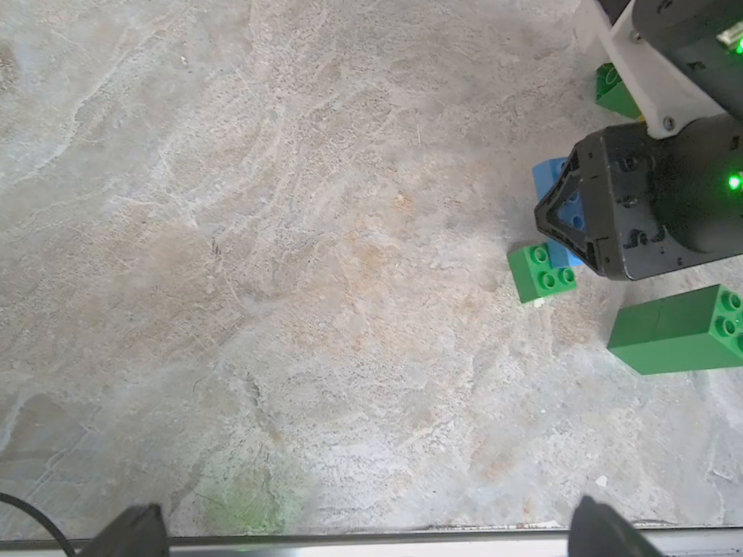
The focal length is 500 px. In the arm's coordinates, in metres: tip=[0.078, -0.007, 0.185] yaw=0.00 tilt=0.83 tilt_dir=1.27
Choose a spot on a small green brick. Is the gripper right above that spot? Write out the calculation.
Small green brick: at (543, 281)
Where the gripper would land: (261, 454)
Offset right in the image ≈ 0.164 m
Offset up in the image ≈ 0.090 m
Image right, in the arm's axes = (cos(yaw), sin(yaw)) = (cos(0.00), sin(0.00)) = (1.000, 0.000)
Image up, in the arm's axes = (-sin(yaw), cos(yaw)) = (0.000, 1.000)
Move = offset right · image right + offset up · image up = 0.164 · (1.000, 0.000) + 0.090 · (0.000, 1.000) = (0.164, 0.090) m
Target = tip + move = (0.078, -0.007) + (0.164, 0.090) = (0.242, 0.083) m
Distance to move = √(0.164² + 0.090²) = 0.187 m
Lined up (within 0.02 m)? 0.187 ≥ 0.02, so no
